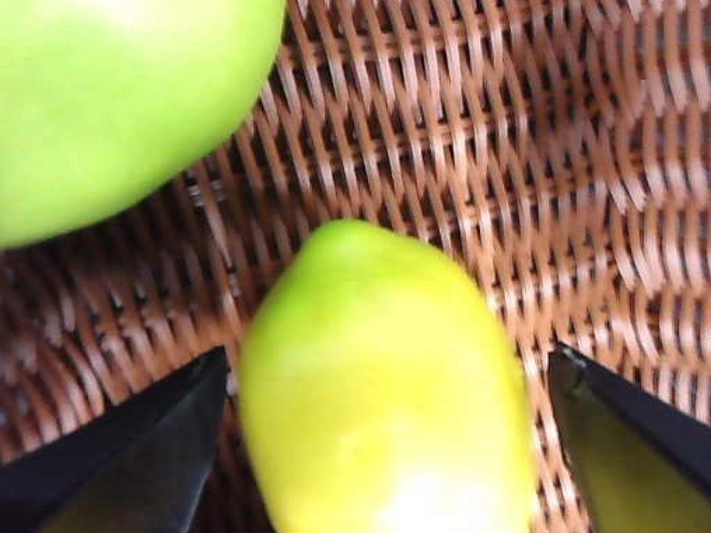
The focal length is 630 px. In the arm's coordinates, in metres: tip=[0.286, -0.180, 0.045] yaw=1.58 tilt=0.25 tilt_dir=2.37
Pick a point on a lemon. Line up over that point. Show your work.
Lemon: pixel (388, 418)
Going straight down, the gripper lands at: (389, 365)
Gap right in the image ≈ -0.005 m
Gap up in the image ≈ 0.000 m
Image right, in the arm's axes = (cos(yaw), sin(yaw)) = (cos(1.58), sin(1.58)) = (-0.009, 1.000)
Image up, in the arm's axes = (-sin(yaw), cos(yaw)) = (-1.000, -0.009)
Move = gap right * image right + gap up * image up = -0.005 * (-0.009, 1.000) + 0.000 * (-1.000, -0.009) = (0.000, -0.005) m
Target = tip + move = (0.286, -0.180) + (0.000, -0.005) = (0.286, -0.185) m
Distance to move = sqrt(0.000^2 + (-0.005)^2) = 0.005 m
Lined up before moving (within 0.02 m)? 0.005 < 0.02, so yes
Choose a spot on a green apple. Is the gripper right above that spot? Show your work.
Green apple: pixel (87, 56)
Going straight down, the gripper lands at: (389, 365)
Gap right in the image ≈ -0.043 m
Gap up in the image ≈ 0.058 m
Image right, in the arm's axes = (cos(yaw), sin(yaw)) = (cos(1.58), sin(1.58)) = (-0.009, 1.000)
Image up, in the arm's axes = (-sin(yaw), cos(yaw)) = (-1.000, -0.009)
Move = gap right * image right + gap up * image up = -0.043 * (-0.009, 1.000) + 0.058 * (-1.000, -0.009) = (-0.058, -0.044) m
Target = tip + move = (0.286, -0.180) + (-0.058, -0.044) = (0.228, -0.224) m
Distance to move = sqrt((-0.058)^2 + (-0.044)^2) = 0.073 m
Lined up (within 0.02 m)? 0.073 >= 0.02, so no
